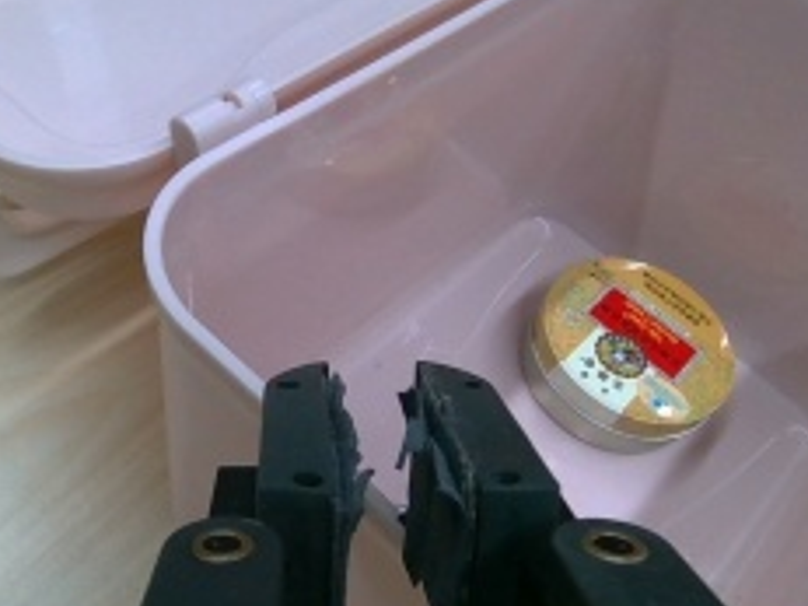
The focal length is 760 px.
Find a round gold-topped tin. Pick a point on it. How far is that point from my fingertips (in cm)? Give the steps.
Where the fingertips would meet: pixel (372, 442), depth ~ 11.4 cm
Round gold-topped tin: pixel (631, 359), depth ~ 25.7 cm
Forward = object depth - fingertip depth = 25.7 - 11.4 = 14.3 cm
Right of the fingertips ~ 10.0 cm
Down from the fingertips ~ -1.9 cm
Straight-line distance = sqrt(forward**2 + right**2 + down**2) = sqrt(14.3**2 + 10.0**2 + (-1.9)**2) = 17.6 cm
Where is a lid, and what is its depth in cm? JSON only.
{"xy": [54, 61], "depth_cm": 19.2}
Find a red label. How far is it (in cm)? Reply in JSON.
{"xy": [620, 313], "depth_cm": 26.7}
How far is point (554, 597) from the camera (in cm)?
7.1
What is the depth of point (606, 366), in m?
0.255
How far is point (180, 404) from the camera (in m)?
0.136
